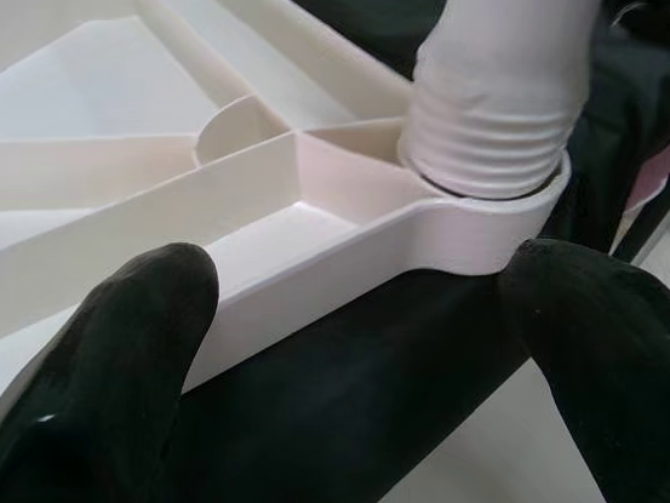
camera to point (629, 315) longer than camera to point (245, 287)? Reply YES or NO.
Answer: NO
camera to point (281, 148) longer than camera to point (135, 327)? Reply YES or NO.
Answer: YES
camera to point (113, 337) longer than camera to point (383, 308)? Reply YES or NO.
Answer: NO
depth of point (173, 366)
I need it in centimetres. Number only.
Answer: 8
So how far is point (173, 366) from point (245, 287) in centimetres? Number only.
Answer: 6
